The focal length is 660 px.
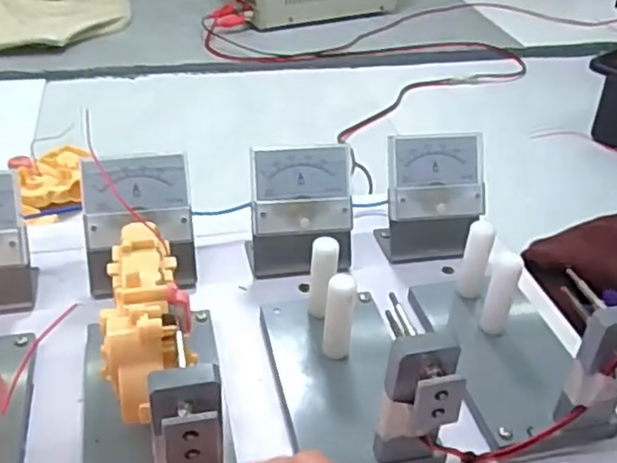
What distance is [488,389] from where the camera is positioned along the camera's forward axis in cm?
36.5

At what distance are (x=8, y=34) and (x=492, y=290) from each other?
2.719 feet

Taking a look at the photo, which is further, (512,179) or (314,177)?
(512,179)

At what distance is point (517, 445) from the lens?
0.326 meters

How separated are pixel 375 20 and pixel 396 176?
0.681 m

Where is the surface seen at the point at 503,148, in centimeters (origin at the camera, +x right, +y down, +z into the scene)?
(22.0, -9.4, 74.5)

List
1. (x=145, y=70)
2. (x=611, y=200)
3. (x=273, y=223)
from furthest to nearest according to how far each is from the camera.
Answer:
1. (x=145, y=70)
2. (x=611, y=200)
3. (x=273, y=223)

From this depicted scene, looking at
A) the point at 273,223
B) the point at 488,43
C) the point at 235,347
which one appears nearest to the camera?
the point at 235,347

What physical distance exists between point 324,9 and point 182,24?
220 millimetres

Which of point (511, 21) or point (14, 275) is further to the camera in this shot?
point (511, 21)

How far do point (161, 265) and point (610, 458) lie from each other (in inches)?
9.52

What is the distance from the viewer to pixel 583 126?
78.4cm

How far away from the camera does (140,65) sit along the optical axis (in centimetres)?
86.2

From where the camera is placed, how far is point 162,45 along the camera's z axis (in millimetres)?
926

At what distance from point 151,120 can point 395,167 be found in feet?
1.296

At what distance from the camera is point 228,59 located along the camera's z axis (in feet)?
2.992

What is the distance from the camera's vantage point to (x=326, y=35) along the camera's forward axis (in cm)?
95.0

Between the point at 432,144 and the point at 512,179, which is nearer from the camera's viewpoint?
the point at 432,144

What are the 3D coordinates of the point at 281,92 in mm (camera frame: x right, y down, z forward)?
(-34, -174, 819)

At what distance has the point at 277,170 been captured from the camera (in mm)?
414

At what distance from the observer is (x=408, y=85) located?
85.6 centimetres

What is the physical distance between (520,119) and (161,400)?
0.660m

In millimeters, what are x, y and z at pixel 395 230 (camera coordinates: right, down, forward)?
(58, -1, 443)
